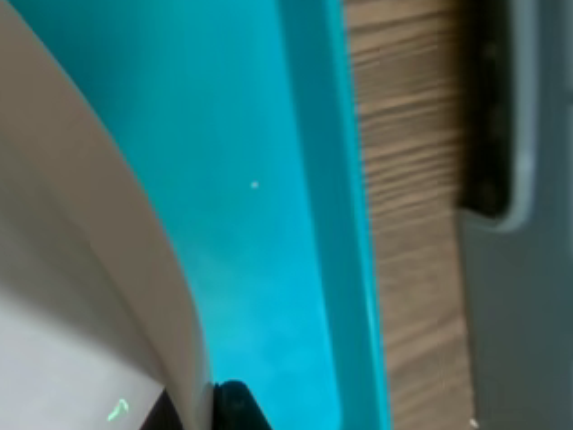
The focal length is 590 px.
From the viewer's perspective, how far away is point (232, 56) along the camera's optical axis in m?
0.18

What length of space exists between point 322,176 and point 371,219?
3.0cm

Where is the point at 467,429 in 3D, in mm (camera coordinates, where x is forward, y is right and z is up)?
(283, 81, -97)

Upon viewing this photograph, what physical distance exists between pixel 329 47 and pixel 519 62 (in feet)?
0.18

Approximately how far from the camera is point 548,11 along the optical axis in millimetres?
163

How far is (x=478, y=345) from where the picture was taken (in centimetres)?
25.8

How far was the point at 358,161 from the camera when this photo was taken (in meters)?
0.20

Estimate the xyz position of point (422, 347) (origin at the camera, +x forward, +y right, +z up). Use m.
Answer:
(0.255, 0.055, -0.055)

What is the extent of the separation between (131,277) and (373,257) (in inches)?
6.28

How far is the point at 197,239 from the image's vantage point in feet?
0.66

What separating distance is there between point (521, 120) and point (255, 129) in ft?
0.27

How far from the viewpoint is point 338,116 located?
0.20 meters

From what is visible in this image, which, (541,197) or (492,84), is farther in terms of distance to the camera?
(492,84)

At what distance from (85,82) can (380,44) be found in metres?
0.10

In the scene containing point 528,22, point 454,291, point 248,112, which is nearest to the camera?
point 528,22

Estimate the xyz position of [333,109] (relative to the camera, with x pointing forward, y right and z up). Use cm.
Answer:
(19.5, 1.5, 3.5)

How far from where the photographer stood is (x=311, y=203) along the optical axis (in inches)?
8.29

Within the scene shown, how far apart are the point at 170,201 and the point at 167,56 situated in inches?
1.86

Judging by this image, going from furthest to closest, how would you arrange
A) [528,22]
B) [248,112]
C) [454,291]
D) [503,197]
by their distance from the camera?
1. [454,291]
2. [503,197]
3. [248,112]
4. [528,22]

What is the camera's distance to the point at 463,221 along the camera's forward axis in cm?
23.4

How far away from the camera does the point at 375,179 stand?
0.717ft

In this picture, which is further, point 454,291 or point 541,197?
point 454,291

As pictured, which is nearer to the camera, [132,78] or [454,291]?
[132,78]
